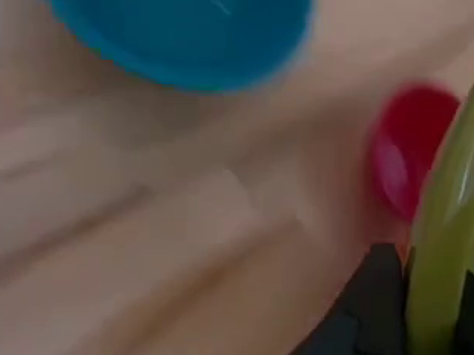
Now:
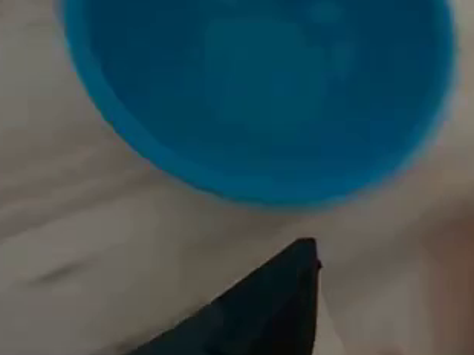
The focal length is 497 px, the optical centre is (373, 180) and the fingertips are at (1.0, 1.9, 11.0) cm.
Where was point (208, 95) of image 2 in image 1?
[130, 16]
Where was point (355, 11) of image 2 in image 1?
out of view
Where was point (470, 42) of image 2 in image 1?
out of view
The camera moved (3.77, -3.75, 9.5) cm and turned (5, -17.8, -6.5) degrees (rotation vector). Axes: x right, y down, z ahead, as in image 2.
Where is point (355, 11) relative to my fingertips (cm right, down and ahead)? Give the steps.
Match in image 1: out of view, so can't triangulate
Estimated depth ~ 24.7 cm
Right of the camera = (x - centre x) * depth / focal length = (355 - 373) * 24.7 / 497 = -0.9 cm
Down from the camera = (y - centre y) * depth / focal length = (11 - 180) * 24.7 / 497 = -8.4 cm
From the fingertips = (right, down, depth) - fingertips = (-0.9, -8.4, 24.7) - (1.0, 1.9, 11.0) = (-1.9, -10.3, 13.7) cm
Between the fingers? no
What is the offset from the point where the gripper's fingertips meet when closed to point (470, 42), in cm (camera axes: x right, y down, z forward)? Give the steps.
Match in image 1: out of view, so can't triangulate
Estimated depth ~ 30.9 cm
Right of the camera = (x - centre x) * depth / focal length = (470 - 373) * 30.9 / 497 = 6.0 cm
Down from the camera = (y - centre y) * depth / focal length = (42 - 180) * 30.9 / 497 = -8.6 cm
From the fingertips = (right, down, depth) - fingertips = (6.0, -8.6, 30.9) - (1.0, 1.9, 11.0) = (5.0, -10.5, 19.9) cm
Between the fingers? no
